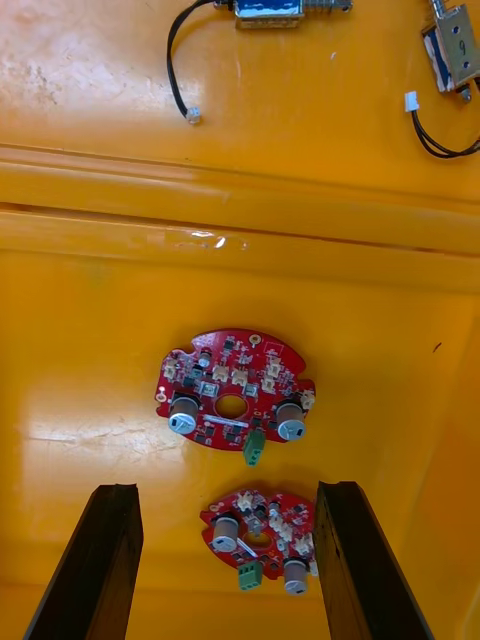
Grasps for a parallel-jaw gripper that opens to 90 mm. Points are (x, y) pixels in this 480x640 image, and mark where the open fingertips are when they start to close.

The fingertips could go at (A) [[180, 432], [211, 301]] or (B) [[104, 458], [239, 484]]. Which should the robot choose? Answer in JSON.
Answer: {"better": "A", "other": "misses"}

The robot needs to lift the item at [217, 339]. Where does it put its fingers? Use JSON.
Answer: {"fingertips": [[155, 344], [310, 348]]}

